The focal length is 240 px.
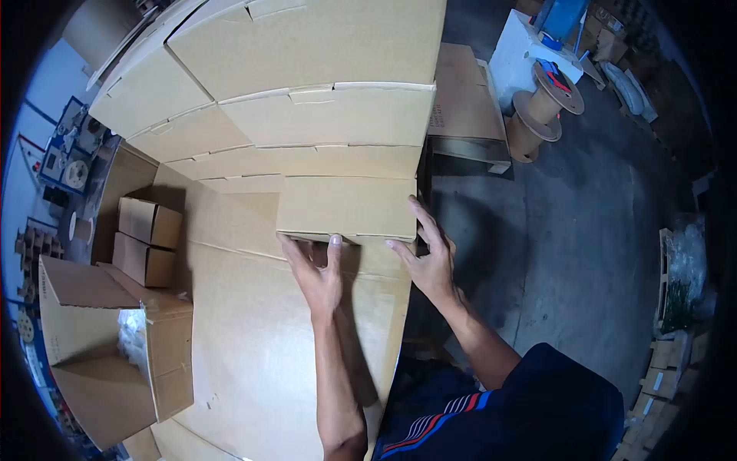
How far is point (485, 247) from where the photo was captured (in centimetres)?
119.1

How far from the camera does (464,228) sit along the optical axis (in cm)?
120.3

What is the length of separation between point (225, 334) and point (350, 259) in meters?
0.330

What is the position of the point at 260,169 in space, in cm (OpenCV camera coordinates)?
(-17.8, -10.7, 37.5)

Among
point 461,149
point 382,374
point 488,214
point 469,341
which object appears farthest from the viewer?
point 488,214

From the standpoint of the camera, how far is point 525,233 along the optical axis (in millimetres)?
1174

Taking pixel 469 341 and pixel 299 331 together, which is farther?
pixel 299 331

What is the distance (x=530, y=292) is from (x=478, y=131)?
3.171ft

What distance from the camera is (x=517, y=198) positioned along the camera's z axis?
3.969 ft

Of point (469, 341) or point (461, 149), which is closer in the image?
point (469, 341)

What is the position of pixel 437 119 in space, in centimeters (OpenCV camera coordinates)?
(36.0, -53.5, 101.0)

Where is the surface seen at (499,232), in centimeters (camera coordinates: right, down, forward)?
(77.3, 1.1, 118.6)

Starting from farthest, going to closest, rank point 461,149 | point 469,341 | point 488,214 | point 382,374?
point 488,214 > point 461,149 > point 382,374 > point 469,341

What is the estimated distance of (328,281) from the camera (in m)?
0.338

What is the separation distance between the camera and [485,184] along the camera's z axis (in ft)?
4.094

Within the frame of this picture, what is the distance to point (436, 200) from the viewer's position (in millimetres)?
1255

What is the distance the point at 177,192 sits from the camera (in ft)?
1.658

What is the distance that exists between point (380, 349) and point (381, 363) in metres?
0.028

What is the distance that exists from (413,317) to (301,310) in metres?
1.071

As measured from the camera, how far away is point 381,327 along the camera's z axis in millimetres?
401

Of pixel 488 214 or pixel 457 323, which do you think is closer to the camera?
pixel 457 323

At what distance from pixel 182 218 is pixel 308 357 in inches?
18.02

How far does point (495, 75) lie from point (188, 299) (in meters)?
2.026
